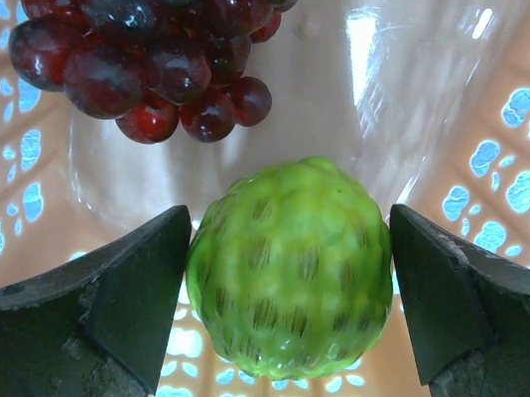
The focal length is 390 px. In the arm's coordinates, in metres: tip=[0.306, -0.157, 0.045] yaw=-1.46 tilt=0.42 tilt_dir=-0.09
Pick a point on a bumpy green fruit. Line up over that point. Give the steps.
Bumpy green fruit: at (289, 269)
Where the gripper would land: (287, 212)
Error right in the image ≈ -0.003 m
Error up in the image ≈ 0.008 m, ignoring height (the point only appears below the landing spot because of the viewpoint)
Image right, in the arm's axes = (cos(yaw), sin(yaw)) = (cos(-1.46), sin(-1.46)) = (0.111, -0.994)
Image up, in the arm's axes = (-sin(yaw), cos(yaw)) = (0.994, 0.111)
Move = error right × image right + error up × image up = -0.003 × (0.111, -0.994) + 0.008 × (0.994, 0.111) = (0.008, 0.004) m
New position = tip + move = (0.306, -0.157) + (0.008, 0.004) = (0.314, -0.153) m
Length of the move = √(0.008² + 0.004²) = 0.009 m
Lined up already (within 0.02 m)? 0.009 < 0.02, so yes
